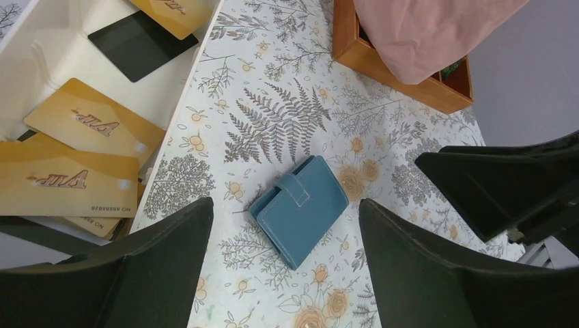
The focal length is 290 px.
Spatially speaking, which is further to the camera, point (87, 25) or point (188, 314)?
point (87, 25)

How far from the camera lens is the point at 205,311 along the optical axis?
25.6 cm

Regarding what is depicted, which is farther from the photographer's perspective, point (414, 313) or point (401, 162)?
point (401, 162)

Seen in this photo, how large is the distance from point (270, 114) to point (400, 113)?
0.231 m

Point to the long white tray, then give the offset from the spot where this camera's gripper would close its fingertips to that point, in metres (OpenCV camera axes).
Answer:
(41, 61), offset (-0.182, -0.096, 0.065)

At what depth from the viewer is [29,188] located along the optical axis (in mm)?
192

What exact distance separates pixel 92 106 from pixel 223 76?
12.9 cm

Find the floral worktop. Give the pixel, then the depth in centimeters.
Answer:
(287, 102), 35.3 centimeters

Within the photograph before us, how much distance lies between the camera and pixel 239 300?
27.3cm

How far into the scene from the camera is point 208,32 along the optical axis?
0.281 m

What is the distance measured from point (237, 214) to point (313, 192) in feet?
0.270

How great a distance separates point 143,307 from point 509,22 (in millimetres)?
695

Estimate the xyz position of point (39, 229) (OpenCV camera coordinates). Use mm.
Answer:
(-164, 40, 189)

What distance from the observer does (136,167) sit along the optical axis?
24.2 centimetres

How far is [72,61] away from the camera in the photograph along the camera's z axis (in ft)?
0.809

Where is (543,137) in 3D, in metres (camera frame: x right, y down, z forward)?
(0.463, -0.054, 0.531)

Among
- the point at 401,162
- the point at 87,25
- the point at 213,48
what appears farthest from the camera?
the point at 401,162

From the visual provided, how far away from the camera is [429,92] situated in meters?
0.465

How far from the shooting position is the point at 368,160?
0.399 metres
